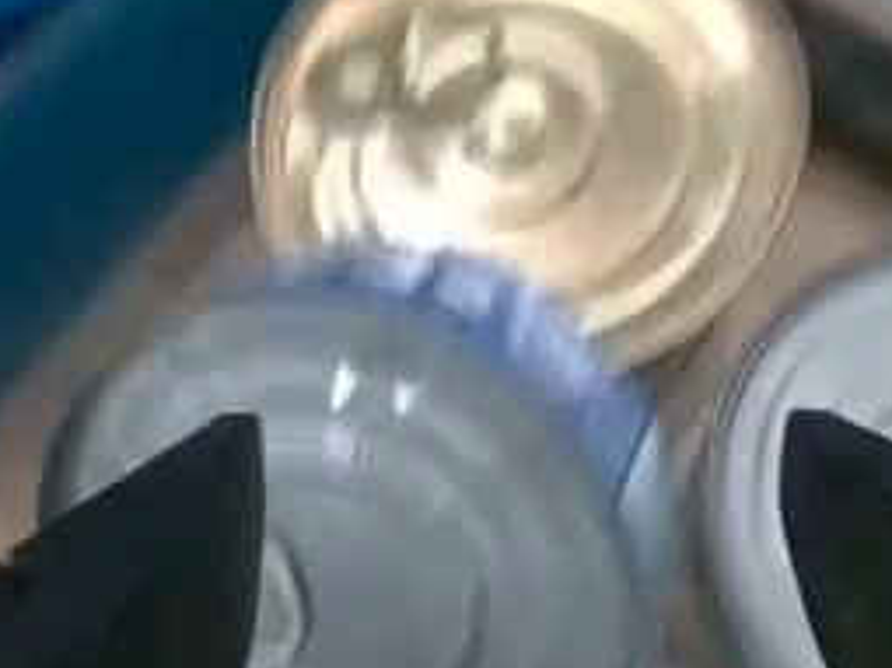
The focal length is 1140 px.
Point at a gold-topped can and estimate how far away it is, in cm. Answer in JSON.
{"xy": [536, 103], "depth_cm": 18.3}
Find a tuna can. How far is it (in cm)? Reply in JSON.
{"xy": [383, 589], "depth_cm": 12.1}
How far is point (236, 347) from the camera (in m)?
0.125
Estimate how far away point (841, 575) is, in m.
0.093
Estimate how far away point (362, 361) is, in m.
0.121
